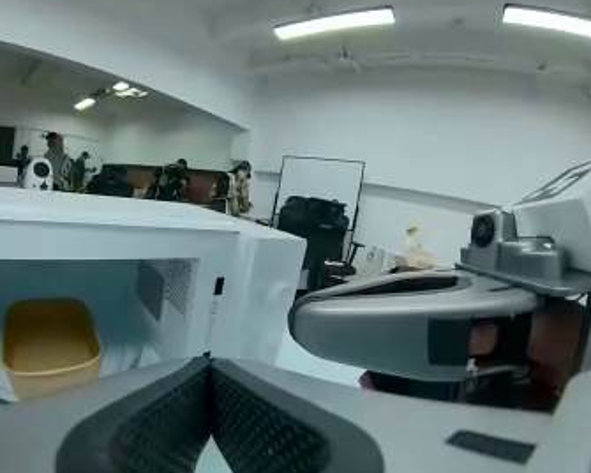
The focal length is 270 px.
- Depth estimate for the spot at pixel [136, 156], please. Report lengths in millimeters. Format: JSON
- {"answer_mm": 4253}
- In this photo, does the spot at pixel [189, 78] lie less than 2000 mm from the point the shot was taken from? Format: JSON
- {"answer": false}
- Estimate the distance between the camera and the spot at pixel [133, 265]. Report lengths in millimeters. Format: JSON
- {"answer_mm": 395}
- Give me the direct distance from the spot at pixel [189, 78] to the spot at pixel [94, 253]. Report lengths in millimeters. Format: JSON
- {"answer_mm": 3562}
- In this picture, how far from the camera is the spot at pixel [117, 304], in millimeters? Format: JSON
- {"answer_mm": 403}
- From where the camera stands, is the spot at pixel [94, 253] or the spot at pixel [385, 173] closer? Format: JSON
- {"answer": "spot at pixel [94, 253]"}
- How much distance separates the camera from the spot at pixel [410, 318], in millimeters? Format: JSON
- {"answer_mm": 103}
